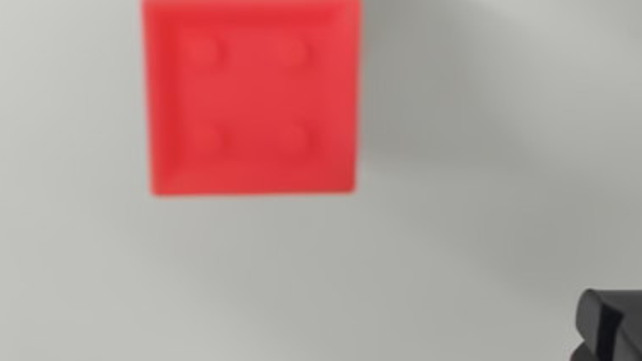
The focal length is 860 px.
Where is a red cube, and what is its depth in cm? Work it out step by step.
Location: (249, 36)
Edges: (149, 75), (359, 73)
Apparent size = √((359 − 149)² + (75 − 73)²) = 210 px
Physical size ≈ 5.3 cm
Depth = focal length × physical size / apparent size = 860 × 5.3 / 210 = 21.7 cm
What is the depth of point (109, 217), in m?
0.339
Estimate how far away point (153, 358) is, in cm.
35.6
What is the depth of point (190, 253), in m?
0.343
